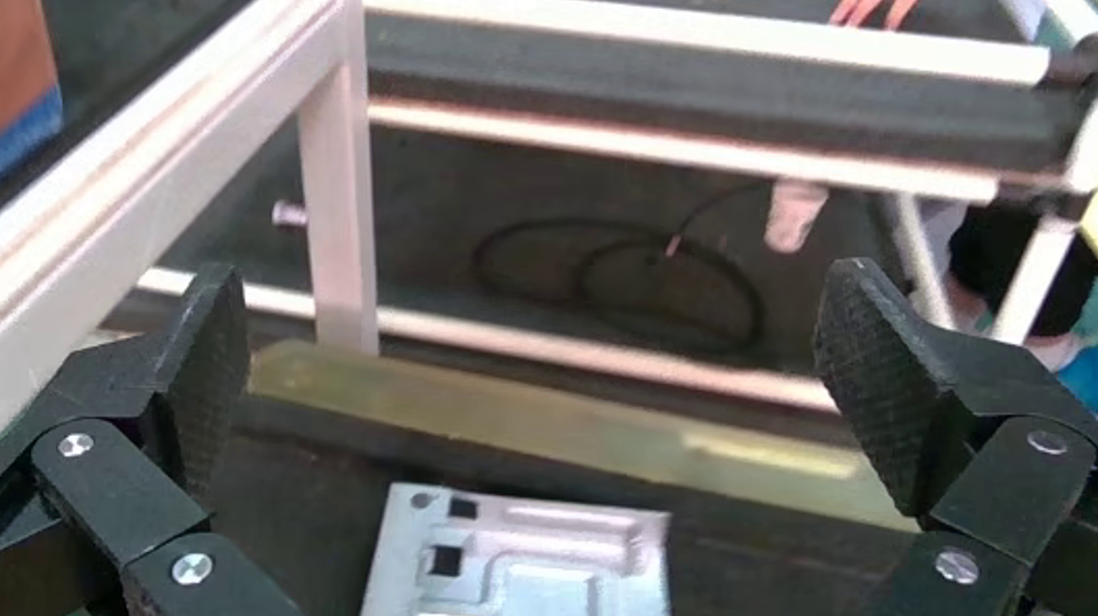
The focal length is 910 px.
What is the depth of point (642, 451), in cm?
42.1
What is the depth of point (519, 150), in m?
1.50
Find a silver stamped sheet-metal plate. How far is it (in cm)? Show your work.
Pixel: (499, 569)
Edges: (370, 574), (665, 574)
Size in the image = 665 - 370 = 295 px
Real size ≈ 12.0 cm
Distance = focal length · real size / size in the image = 910 · 12.0 / 295 = 37.0 cm
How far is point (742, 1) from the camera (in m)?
1.01
